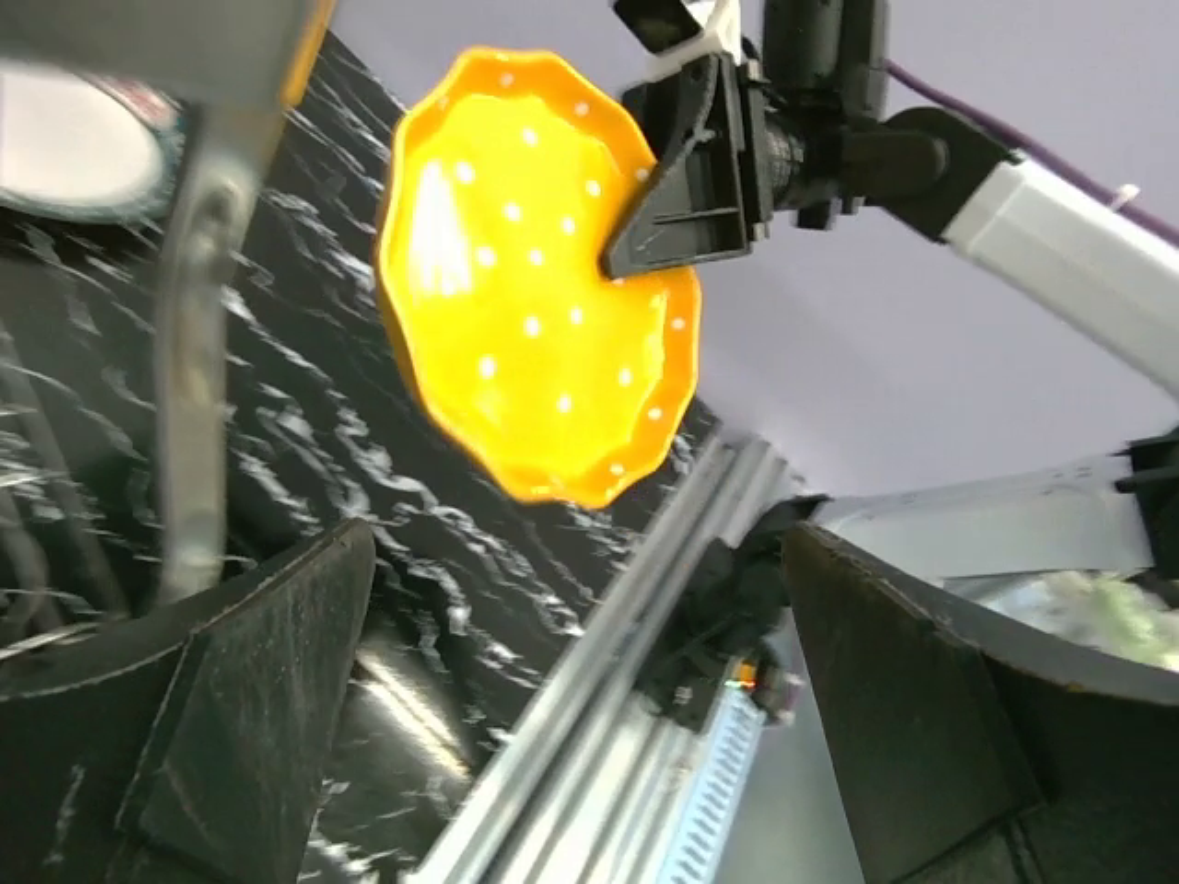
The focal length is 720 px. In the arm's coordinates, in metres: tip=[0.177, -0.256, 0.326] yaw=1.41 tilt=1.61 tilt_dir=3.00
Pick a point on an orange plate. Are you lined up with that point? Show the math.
Orange plate: pixel (549, 367)
Spot straight below the gripper: (214, 860)
Gap right in the picture: about 0.036 m
Gap up in the picture: about 0.161 m
Picture right, in the arm's axes = (cos(yaw), sin(yaw)) = (cos(1.41), sin(1.41)) = (0.160, 0.987)
Picture up, in the arm's axes = (-sin(yaw), cos(yaw)) = (-0.987, 0.160)
Move = gap right * picture right + gap up * picture up = 0.036 * (0.160, 0.987) + 0.161 * (-0.987, 0.160) = (-0.153, 0.061) m
Target = tip + move = (0.177, -0.256) + (-0.153, 0.061) = (0.024, -0.195) m
Length of the move = sqrt((-0.153)^2 + 0.061^2) = 0.165 m
Lined up (within 0.02 m)? 0.165 >= 0.02, so no
